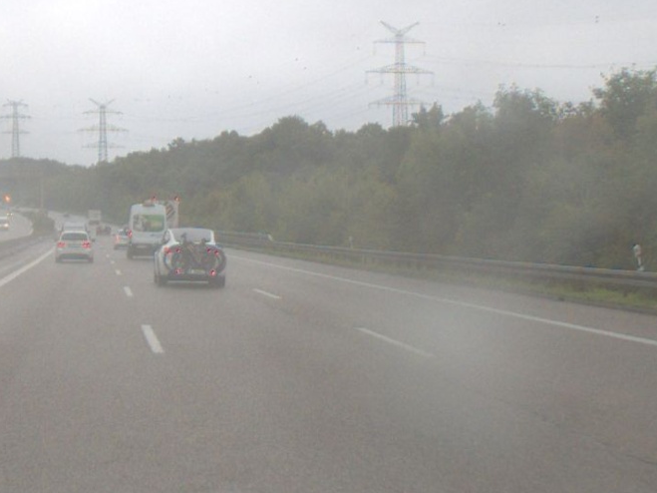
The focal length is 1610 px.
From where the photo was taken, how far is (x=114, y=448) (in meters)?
11.7

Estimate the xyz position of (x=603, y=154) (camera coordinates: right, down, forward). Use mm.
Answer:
(9545, -3104, 58282)

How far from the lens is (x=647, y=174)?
46801 mm

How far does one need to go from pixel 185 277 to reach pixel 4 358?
23.7 metres

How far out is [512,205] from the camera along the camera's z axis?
63.8m

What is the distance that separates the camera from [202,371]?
18.0 meters

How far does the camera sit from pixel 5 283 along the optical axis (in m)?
45.8

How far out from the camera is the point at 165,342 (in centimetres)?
2272

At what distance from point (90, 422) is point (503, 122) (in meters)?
51.1

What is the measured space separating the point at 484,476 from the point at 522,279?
37741mm

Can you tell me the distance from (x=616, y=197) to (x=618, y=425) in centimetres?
3662

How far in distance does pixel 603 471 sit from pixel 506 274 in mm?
39393

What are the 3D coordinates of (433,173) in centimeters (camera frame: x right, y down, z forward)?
(473, -324, 7557)

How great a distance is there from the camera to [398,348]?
2252cm

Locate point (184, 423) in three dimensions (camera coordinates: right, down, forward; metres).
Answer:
(-1.16, 1.37, 13.01)

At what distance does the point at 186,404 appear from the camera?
1474cm

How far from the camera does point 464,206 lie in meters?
76.8
